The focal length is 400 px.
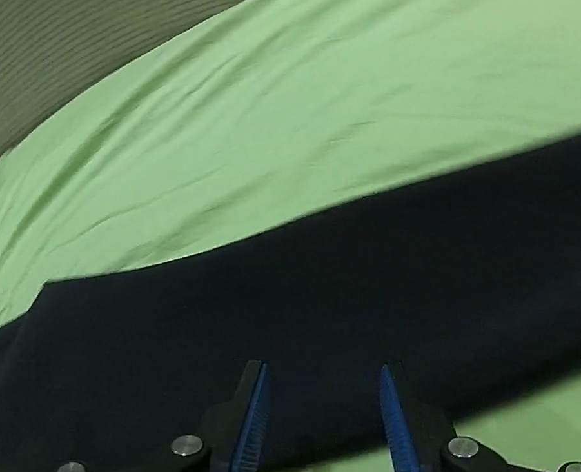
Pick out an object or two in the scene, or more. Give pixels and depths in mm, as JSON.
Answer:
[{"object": "pants", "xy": [360, 284], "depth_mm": 198}]

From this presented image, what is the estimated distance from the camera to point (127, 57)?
0.514 metres

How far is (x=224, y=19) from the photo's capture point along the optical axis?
44.3cm

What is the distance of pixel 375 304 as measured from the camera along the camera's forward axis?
0.620 ft

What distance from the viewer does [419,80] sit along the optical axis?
0.273m

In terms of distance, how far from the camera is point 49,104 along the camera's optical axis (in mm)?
534

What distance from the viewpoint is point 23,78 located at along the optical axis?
19.07 inches

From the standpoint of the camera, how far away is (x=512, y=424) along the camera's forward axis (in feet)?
0.447

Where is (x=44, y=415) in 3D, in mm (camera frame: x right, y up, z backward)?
(-184, -125, -228)

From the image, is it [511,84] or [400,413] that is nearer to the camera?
[400,413]

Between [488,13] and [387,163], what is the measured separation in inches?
8.24

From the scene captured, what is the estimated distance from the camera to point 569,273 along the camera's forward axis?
0.153 metres

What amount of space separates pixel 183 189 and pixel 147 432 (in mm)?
185

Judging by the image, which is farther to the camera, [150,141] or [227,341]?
[150,141]

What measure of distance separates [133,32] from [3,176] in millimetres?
291

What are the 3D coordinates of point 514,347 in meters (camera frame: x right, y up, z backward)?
(0.096, -0.047, -0.147)

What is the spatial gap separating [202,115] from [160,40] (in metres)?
0.249

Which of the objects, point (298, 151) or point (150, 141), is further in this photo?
point (150, 141)
